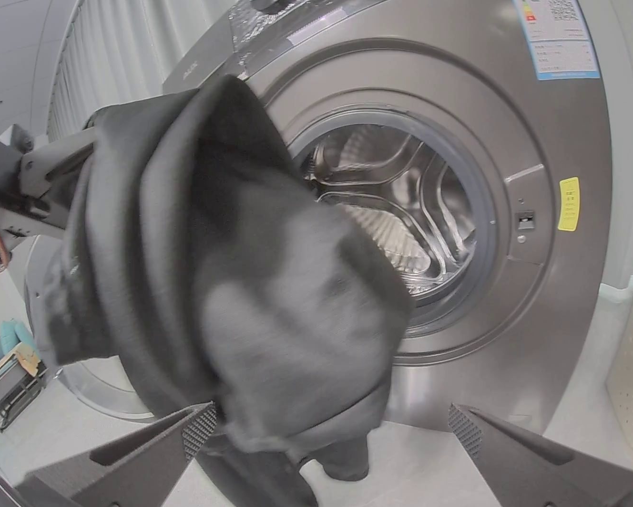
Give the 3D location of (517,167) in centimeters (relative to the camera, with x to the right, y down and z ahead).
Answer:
(19.9, -9.2, 20.0)

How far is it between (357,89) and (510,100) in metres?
0.159

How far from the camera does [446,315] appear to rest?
0.306 meters

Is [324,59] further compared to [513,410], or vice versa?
[513,410]

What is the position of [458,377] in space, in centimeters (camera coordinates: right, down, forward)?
(23.0, 19.6, 33.3)

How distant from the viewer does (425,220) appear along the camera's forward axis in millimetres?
552

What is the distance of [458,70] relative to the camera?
189mm

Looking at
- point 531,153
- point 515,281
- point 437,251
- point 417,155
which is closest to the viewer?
point 531,153

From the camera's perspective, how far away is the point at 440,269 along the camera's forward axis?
589mm

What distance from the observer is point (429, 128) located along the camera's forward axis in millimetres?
230

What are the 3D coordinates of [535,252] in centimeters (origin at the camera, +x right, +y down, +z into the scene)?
(24.0, -0.8, 21.6)

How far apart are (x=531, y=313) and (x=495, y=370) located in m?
0.116

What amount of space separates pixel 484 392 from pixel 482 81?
43.1cm

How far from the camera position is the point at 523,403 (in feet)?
0.930

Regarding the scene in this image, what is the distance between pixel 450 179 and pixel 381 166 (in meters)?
0.157

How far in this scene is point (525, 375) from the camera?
10.51 inches

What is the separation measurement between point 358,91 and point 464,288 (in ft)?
0.874

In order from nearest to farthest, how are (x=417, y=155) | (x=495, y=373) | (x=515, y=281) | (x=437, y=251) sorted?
(x=515, y=281) < (x=495, y=373) < (x=417, y=155) < (x=437, y=251)

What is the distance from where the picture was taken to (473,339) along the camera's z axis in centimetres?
29.7

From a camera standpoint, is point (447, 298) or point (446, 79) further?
point (447, 298)

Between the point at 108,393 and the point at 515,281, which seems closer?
the point at 515,281

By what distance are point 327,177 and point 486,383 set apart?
1.871 feet

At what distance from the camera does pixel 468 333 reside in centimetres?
29.9
